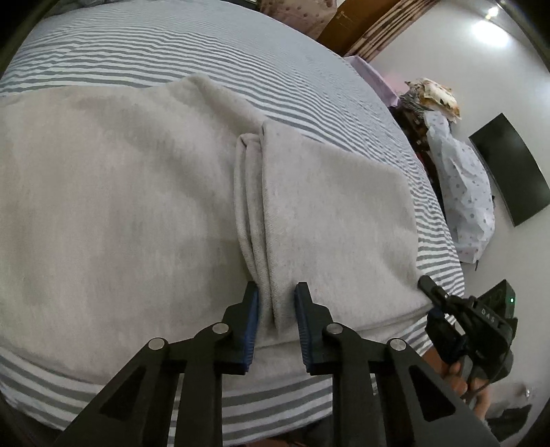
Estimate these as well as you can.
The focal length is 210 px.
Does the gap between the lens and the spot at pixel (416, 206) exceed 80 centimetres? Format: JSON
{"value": false}
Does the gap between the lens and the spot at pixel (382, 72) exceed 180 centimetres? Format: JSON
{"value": true}
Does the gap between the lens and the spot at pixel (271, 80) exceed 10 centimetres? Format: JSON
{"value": true}
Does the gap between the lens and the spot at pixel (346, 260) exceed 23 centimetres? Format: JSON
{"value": false}
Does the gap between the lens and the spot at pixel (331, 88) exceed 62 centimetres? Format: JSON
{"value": false}
